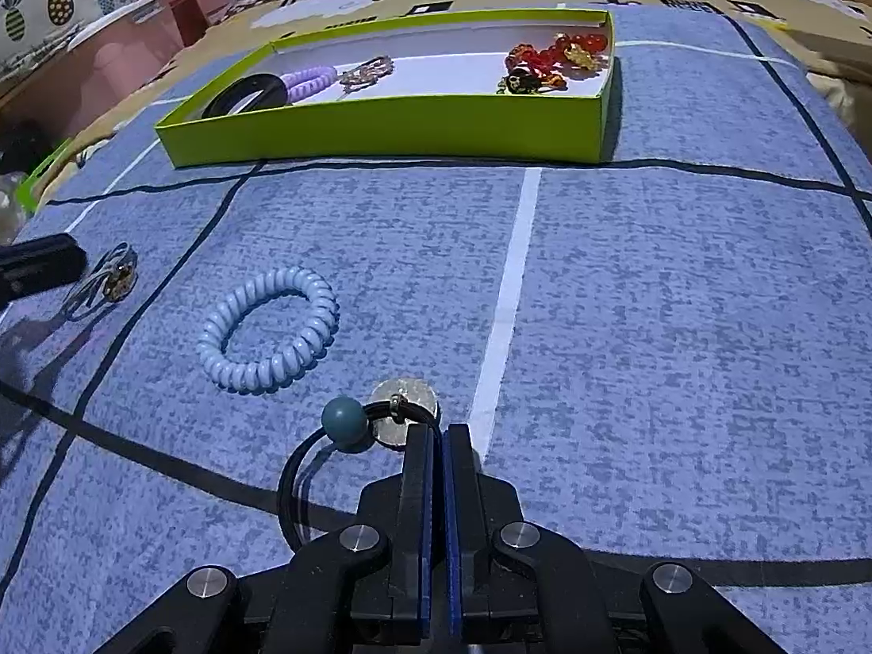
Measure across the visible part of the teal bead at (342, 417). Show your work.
Physical size ≈ 1.4 cm
Edge pixels: (333, 398), (356, 444)
Size in pixels = √((356 - 333)² + (444 - 398)²) = 51 px
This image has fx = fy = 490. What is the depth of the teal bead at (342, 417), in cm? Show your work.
Depth = focal length · physical size / size in pixels = 490 · 1.4 / 51 = 13.5 cm
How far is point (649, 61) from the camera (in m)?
0.265
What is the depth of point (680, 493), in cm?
10.5
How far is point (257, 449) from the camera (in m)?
0.138
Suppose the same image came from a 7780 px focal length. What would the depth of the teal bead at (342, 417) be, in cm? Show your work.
Depth = focal length · physical size / size in pixels = 7780 · 1.4 / 51 = 213.6 cm
